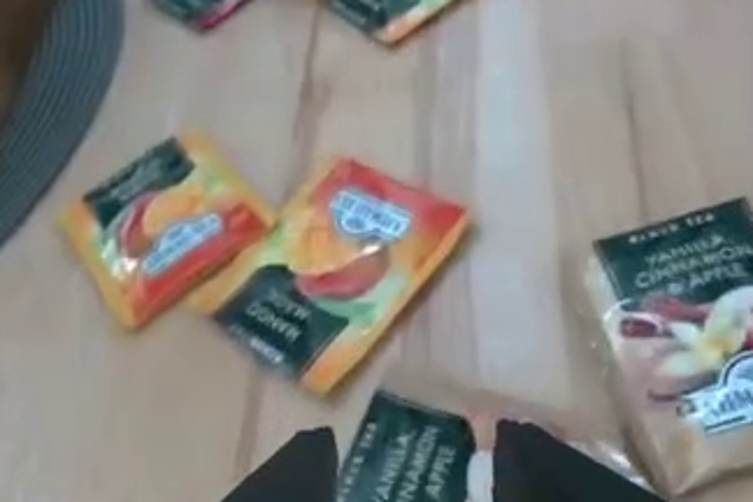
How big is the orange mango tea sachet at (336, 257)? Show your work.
Physical size ~ 7.4 cm
Edges: (256, 354), (400, 181)
Size in the image = sqrt((400 - 256)**2 + (354 - 181)**2) = 225 px
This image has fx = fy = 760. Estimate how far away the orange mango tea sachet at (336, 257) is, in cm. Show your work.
Depth = focal length * physical size / size in the image = 760 * 7.4 / 225 = 25.0 cm
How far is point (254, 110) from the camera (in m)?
0.302
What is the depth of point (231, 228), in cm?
26.4
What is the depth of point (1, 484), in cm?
23.8
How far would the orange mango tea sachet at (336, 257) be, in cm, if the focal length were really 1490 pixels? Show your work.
Depth = focal length * physical size / size in the image = 1490 * 7.4 / 225 = 49.0 cm
